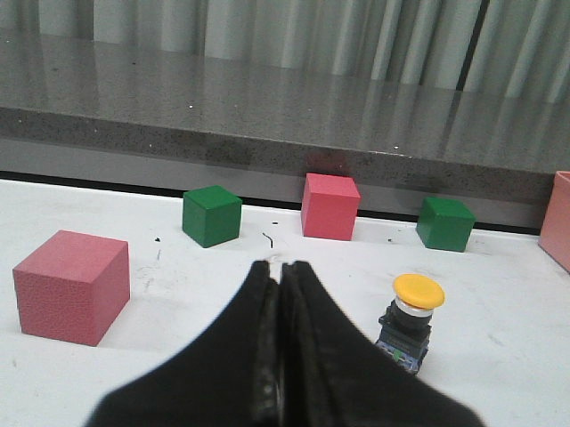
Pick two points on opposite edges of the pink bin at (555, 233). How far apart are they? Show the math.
Real span ≈ 10.0 cm
Opposite edges: (554, 180), (554, 259)
Span in the image = 259 - 180 = 79 px
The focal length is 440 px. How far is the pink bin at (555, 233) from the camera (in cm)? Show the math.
Depth = focal length · real span / span in the image = 440 · 10.0 / 79 = 55.7 cm
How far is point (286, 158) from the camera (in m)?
0.562
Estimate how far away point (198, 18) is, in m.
1.132
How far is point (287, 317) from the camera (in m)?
0.106
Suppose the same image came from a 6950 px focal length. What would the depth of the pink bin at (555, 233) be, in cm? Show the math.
Depth = focal length · real span / span in the image = 6950 · 10.0 / 79 = 879.7 cm
